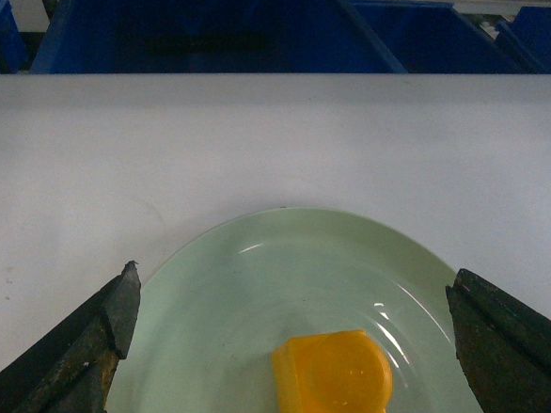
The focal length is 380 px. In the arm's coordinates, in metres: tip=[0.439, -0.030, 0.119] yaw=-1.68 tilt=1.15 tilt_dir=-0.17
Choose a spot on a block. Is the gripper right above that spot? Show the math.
Block: at (336, 380)
Where the gripper would land: (259, 361)
Gap right in the picture ≈ 0.016 m
Gap up in the picture ≈ -0.017 m
Picture right, in the arm's axes = (cos(yaw), sin(yaw)) = (cos(-1.68), sin(-1.68)) = (-0.109, -0.994)
Picture up, in the arm's axes = (-sin(yaw), cos(yaw)) = (0.994, -0.109)
Move = gap right × picture right + gap up × picture up = 0.016 × (-0.109, -0.994) + (-0.017) × (0.994, -0.109) = (-0.019, -0.014) m
Target = tip + move = (0.439, -0.030) + (-0.019, -0.014) = (0.420, -0.044) m
Length of the move = √((-0.019)² + (-0.014)²) = 0.024 m
Lined up (within 0.02 m)? 0.024 ≥ 0.02, so no
